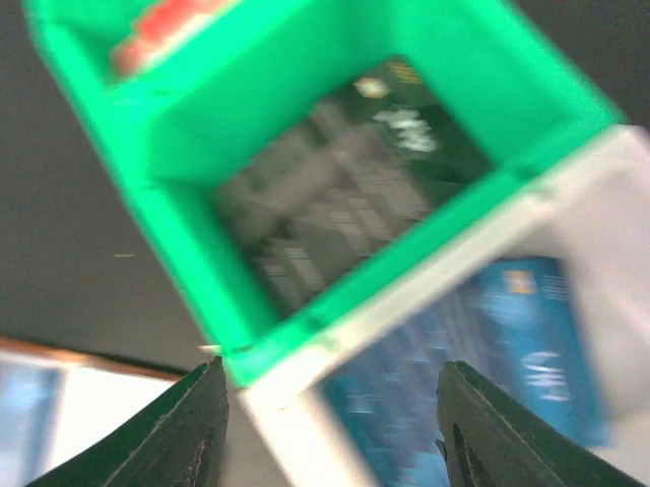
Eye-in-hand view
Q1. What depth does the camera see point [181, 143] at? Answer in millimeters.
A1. Its depth is about 186 mm.

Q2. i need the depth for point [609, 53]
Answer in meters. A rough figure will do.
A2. Roughly 0.21 m.

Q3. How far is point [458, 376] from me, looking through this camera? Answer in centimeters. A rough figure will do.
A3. The camera is 8 cm from point [458, 376].

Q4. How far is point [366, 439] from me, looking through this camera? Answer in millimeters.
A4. Roughly 187 mm from the viewpoint.

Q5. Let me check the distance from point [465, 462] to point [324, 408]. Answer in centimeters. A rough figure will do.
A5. That's roughly 12 cm.

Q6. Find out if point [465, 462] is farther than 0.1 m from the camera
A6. Nope

